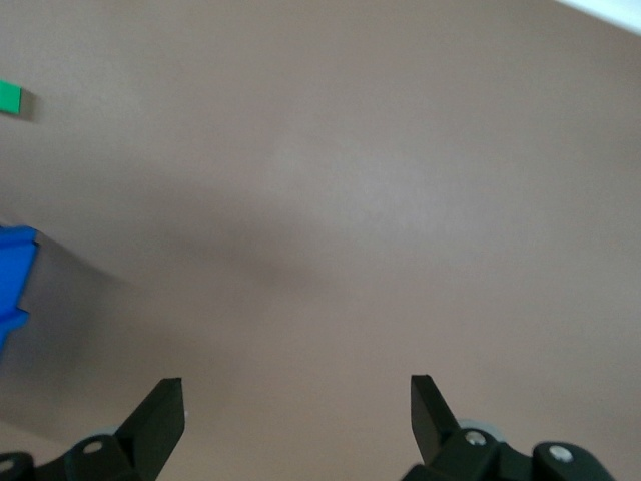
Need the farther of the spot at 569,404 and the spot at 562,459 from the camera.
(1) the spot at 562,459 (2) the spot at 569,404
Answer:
2
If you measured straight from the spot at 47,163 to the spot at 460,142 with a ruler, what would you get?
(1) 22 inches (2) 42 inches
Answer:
1
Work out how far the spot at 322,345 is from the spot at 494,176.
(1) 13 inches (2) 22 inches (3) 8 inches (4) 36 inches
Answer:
1
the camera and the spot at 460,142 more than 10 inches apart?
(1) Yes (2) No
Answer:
1
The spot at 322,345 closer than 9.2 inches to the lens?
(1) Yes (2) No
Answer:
2
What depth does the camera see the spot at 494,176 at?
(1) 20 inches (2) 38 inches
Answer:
1
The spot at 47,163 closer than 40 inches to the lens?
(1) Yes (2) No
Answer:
1
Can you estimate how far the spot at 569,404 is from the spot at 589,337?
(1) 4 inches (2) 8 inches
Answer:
1
